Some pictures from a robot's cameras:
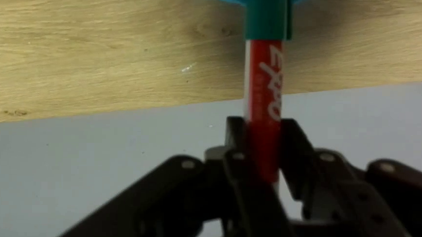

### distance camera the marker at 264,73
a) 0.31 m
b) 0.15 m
b

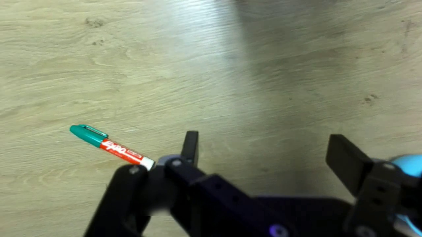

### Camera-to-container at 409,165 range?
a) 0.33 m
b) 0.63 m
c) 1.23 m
a

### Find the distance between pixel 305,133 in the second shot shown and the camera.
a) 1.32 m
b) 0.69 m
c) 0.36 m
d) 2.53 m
c

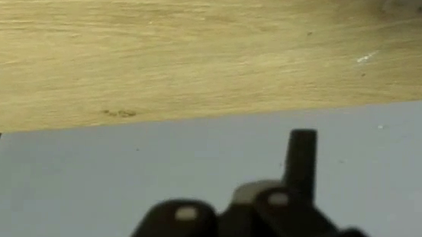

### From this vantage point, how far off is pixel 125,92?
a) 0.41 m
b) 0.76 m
a

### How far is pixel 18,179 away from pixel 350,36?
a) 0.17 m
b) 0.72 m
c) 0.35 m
b

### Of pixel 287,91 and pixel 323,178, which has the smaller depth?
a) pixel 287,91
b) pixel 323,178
a

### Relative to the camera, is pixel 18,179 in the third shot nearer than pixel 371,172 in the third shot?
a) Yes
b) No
b

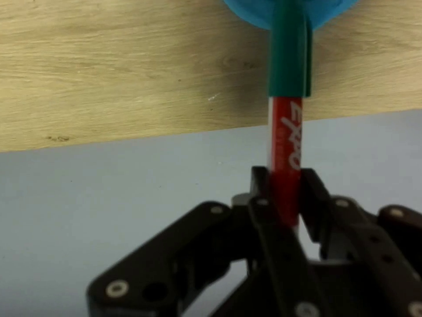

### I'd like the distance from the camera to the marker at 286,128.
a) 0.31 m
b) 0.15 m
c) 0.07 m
b

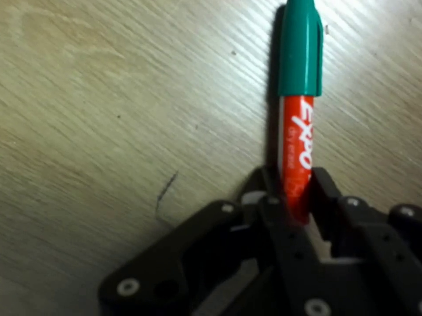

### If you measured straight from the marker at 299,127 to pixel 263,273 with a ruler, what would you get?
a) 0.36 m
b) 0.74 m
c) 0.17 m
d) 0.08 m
d

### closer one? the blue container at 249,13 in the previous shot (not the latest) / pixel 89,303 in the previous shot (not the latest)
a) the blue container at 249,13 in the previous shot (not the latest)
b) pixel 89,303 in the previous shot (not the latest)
b

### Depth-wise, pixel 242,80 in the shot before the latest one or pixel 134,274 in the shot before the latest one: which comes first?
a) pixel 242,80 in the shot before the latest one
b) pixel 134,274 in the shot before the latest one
b

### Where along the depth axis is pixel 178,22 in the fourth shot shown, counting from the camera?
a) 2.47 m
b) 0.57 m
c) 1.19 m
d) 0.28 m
d

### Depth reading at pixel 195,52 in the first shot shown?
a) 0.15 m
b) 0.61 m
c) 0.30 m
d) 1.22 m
c

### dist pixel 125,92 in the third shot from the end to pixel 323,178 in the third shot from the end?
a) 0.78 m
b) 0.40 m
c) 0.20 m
b

